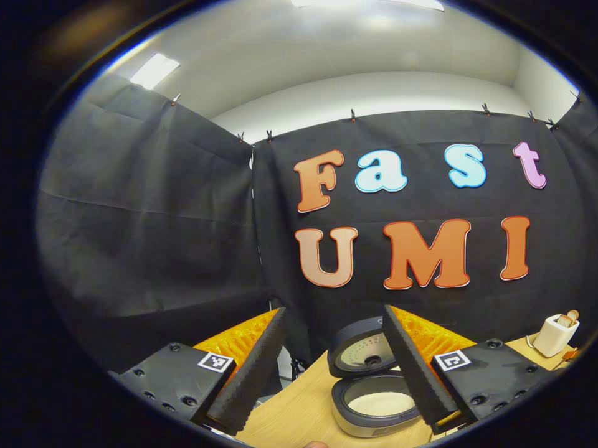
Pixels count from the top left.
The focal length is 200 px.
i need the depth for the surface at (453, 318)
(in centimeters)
The depth is 51.5cm.

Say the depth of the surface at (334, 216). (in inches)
About 33.4in from the camera.

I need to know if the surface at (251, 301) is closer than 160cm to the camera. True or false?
True.

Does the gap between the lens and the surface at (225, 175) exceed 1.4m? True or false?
False.

